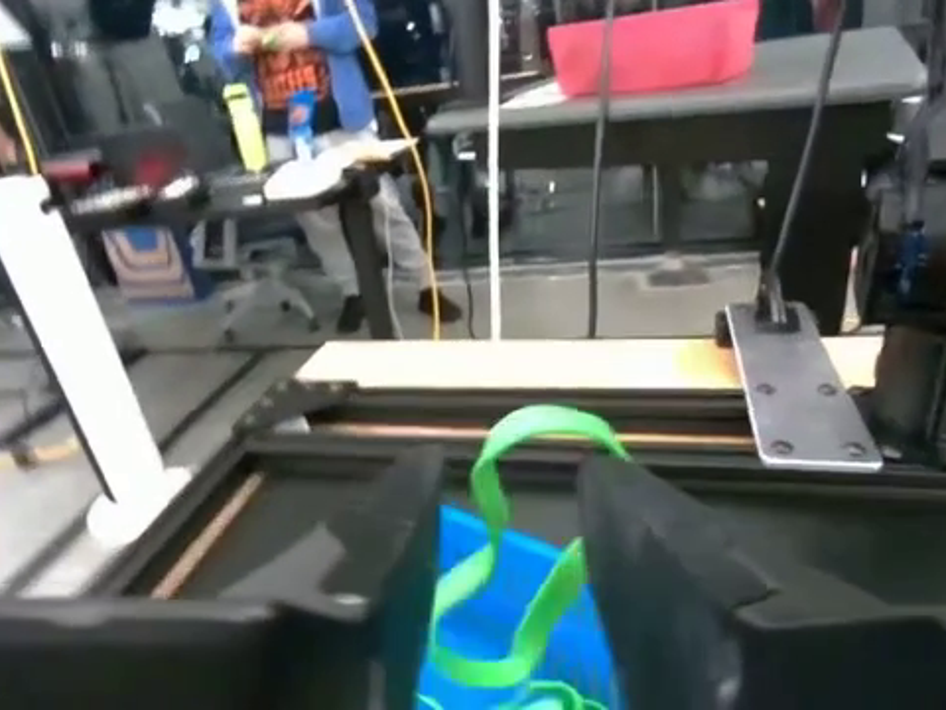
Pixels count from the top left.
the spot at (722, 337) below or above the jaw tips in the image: above
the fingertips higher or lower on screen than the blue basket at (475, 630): higher
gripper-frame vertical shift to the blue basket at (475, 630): down by 0.123 m
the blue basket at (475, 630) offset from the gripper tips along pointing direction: 0.096 m
